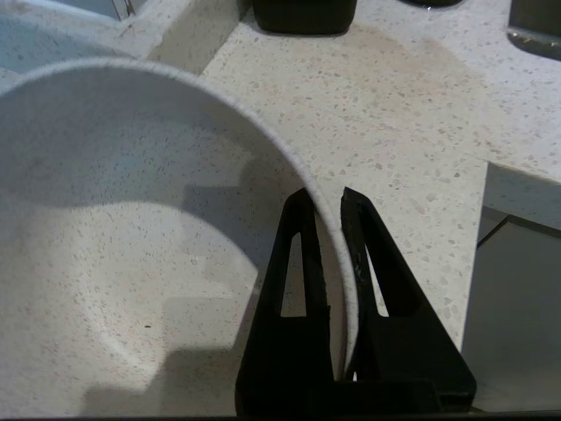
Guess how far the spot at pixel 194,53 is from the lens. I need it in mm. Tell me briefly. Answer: Approximately 219 millimetres.
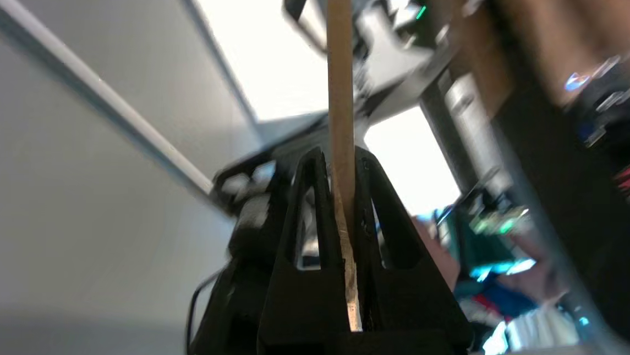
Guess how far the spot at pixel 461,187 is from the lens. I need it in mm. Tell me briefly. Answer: Approximately 377 millimetres.
